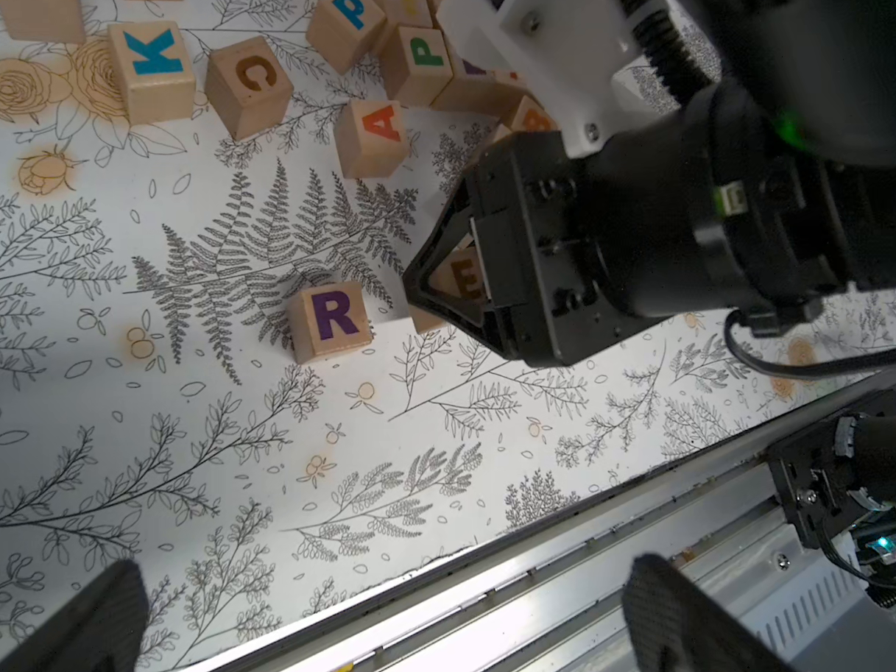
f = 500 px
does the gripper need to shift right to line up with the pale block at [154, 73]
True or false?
false
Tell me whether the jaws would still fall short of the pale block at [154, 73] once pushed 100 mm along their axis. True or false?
true
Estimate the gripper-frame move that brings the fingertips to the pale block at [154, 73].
left by 99 mm, up by 71 mm, forward by 173 mm
